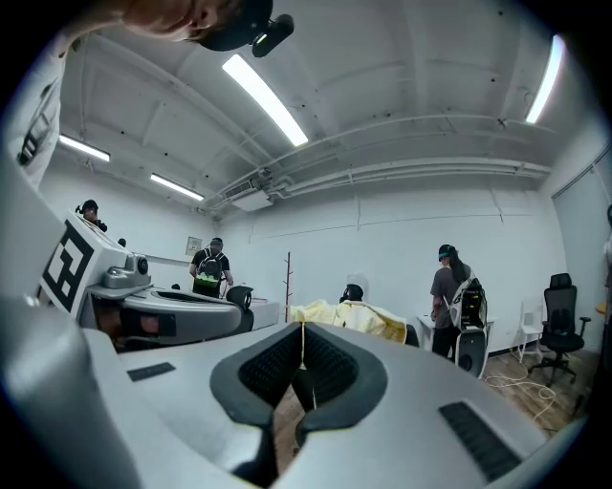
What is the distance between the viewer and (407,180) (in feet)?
6.615

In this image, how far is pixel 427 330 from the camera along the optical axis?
1454 millimetres

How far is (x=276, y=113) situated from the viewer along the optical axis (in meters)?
1.146

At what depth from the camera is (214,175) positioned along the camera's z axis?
271.3 cm

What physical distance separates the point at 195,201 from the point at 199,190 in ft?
1.607

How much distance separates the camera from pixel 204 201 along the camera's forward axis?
9.961 feet

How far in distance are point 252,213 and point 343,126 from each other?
109.34 inches

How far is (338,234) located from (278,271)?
134.7 cm

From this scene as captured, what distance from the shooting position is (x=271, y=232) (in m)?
3.069

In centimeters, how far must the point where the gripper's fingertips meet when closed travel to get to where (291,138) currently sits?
189.0

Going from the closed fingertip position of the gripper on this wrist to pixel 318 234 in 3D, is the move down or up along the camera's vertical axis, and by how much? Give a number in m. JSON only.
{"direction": "up", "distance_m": 0.260}

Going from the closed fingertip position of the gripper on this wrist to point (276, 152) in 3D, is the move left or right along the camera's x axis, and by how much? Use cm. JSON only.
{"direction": "left", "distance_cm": 55.0}

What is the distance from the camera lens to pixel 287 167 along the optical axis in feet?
7.959

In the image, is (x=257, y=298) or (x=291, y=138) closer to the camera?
(x=291, y=138)

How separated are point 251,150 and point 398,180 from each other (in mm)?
2643

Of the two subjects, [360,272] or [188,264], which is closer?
[360,272]

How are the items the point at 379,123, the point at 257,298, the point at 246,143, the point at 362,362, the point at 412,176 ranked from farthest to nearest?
1. the point at 257,298
2. the point at 246,143
3. the point at 412,176
4. the point at 379,123
5. the point at 362,362

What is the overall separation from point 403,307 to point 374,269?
675 mm

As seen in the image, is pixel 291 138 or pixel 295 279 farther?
pixel 295 279

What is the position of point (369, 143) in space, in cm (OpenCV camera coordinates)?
(101.7, -167.2, 195.9)

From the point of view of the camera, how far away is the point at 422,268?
169.6 centimetres

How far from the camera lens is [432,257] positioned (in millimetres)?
1652

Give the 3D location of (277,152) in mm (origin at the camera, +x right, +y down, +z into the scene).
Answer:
(-539, -1729, 2360)

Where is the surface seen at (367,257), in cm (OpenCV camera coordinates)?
(91.8, 17.2, 209.1)

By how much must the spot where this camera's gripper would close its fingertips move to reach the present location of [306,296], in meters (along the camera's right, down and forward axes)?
(-0.004, 0.815, 2.295)

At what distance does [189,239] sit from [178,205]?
0.981m

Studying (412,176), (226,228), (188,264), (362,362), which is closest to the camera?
(362,362)
